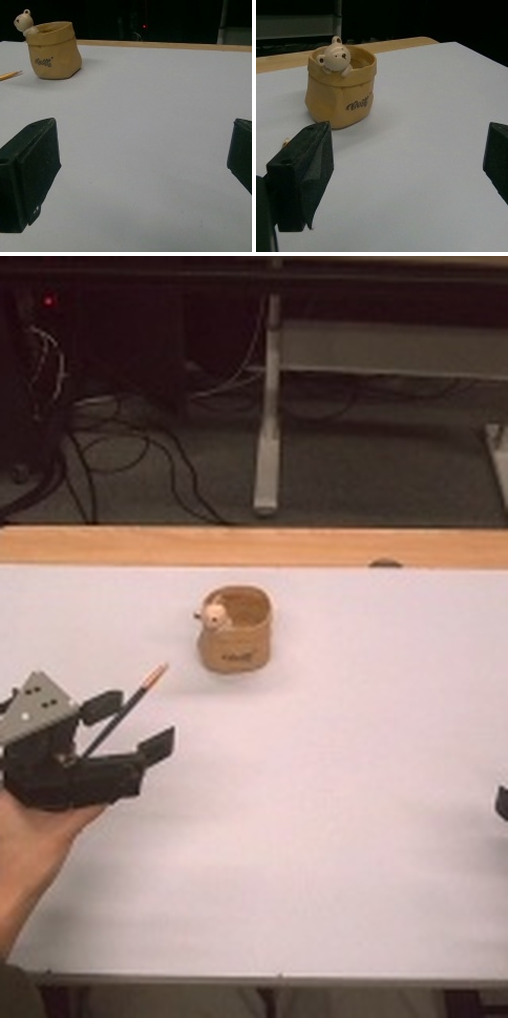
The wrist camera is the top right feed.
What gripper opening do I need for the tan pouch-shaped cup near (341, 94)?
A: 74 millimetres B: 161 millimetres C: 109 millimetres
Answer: A
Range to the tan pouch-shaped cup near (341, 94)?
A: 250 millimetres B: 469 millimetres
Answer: A
